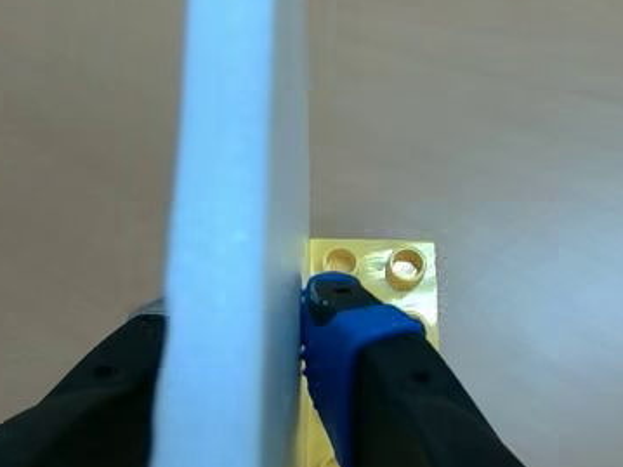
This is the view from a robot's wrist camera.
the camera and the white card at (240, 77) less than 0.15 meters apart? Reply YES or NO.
YES.
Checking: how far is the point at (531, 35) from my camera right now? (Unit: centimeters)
22.0
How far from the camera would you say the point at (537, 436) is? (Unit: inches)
6.8
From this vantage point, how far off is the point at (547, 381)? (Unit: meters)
0.177
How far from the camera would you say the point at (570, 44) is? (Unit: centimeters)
21.8
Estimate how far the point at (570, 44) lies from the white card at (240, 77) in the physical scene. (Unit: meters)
0.159
